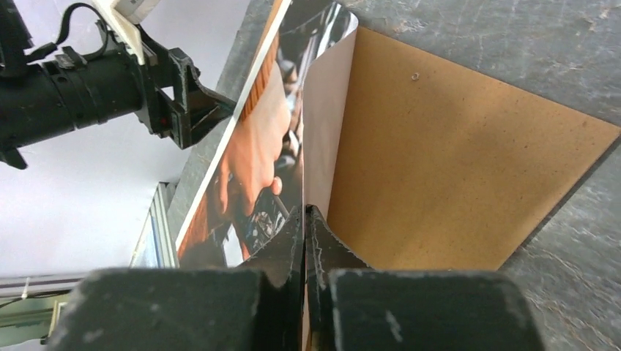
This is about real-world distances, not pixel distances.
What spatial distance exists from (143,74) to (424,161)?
235mm

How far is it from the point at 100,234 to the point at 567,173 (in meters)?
0.748

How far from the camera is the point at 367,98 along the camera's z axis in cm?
21.2

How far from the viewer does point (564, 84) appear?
132 millimetres

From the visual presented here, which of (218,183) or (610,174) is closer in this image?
(610,174)

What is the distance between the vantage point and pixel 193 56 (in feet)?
1.577

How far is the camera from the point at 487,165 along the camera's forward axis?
14.8cm

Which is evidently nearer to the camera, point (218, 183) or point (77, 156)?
point (218, 183)

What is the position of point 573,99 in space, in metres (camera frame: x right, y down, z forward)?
(0.109, -0.032, 0.129)

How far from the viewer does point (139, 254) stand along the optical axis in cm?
66.5

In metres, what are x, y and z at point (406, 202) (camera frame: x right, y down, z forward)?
(0.055, 0.015, 0.181)

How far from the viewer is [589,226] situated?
0.121m

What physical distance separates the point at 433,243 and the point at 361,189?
0.059m

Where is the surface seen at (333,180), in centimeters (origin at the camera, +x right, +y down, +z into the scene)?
(1.8, 0.3, 22.9)

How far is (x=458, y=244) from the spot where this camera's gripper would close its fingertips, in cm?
7.7

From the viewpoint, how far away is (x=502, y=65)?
151 mm

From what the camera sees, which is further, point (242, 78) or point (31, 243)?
point (31, 243)

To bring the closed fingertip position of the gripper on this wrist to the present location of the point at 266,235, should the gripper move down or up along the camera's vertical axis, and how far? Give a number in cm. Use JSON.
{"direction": "down", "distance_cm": 3.7}

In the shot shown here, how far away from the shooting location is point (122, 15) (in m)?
0.236

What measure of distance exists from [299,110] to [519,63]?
16.4 centimetres

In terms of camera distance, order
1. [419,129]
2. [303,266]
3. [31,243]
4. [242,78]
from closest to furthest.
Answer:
1. [303,266]
2. [419,129]
3. [242,78]
4. [31,243]

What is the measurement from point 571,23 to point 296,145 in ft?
0.617

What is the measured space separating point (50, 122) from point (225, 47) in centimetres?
30.3

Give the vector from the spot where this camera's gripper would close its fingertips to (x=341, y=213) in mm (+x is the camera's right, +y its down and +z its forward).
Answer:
(24, 9, 70)

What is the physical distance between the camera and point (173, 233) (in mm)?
509

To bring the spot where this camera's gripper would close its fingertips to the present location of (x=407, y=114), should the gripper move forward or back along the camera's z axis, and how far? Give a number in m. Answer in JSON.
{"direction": "forward", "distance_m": 0.037}

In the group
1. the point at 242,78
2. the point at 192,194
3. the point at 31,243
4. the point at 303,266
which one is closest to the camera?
the point at 303,266
